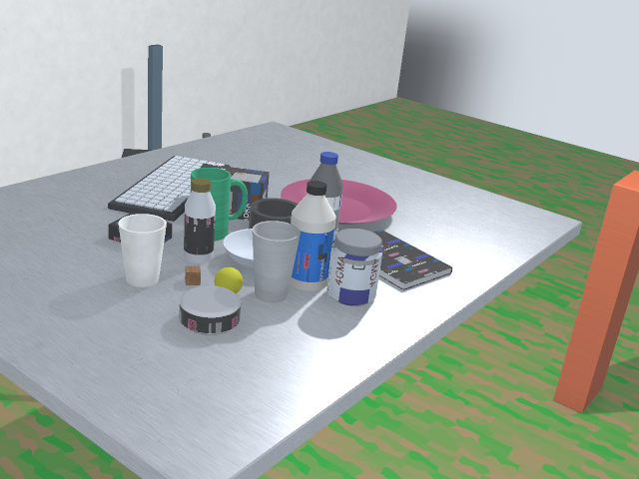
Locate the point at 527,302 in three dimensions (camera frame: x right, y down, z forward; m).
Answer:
(0.878, 0.267, 3.181)

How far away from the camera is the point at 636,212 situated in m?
2.208

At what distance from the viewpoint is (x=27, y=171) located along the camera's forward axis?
3640 millimetres

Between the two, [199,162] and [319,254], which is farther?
[199,162]

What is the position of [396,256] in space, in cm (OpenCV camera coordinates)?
(13.2, 3.0, 129.0)

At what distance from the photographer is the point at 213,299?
105.2 cm

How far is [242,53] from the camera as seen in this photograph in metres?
4.583

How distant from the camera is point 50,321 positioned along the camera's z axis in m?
1.024

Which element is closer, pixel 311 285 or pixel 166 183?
pixel 311 285

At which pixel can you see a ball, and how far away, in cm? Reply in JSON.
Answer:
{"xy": [229, 279], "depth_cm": 111.2}

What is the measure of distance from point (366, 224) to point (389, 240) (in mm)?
104

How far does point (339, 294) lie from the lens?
113.8 cm

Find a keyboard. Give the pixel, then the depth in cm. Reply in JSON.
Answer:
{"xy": [161, 190], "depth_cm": 144.7}

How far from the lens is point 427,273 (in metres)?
1.243

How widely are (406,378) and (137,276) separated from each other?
1626 millimetres

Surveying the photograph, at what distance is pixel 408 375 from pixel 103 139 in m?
2.205

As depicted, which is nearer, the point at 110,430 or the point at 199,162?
the point at 110,430

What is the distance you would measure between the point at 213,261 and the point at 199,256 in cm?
2.6

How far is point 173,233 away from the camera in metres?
1.318
